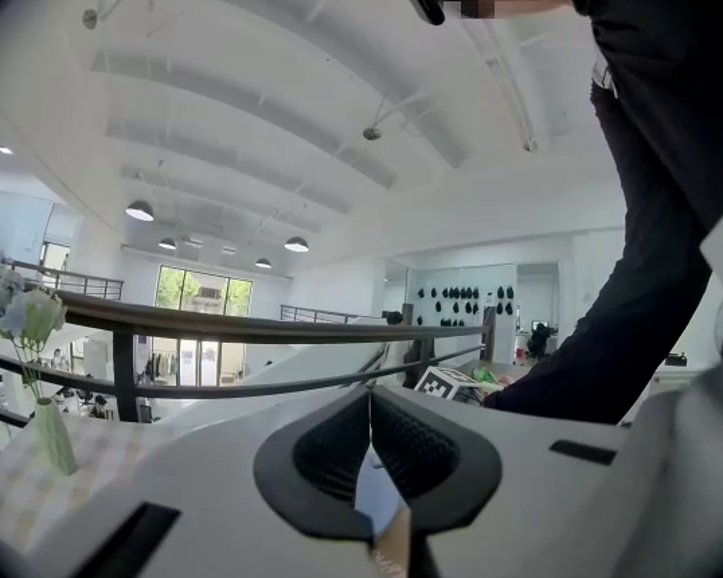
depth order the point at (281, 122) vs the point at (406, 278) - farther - the point at (406, 278)
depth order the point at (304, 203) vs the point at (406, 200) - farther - the point at (304, 203)
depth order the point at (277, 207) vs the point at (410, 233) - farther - the point at (277, 207)
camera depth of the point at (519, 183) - 2.18 meters
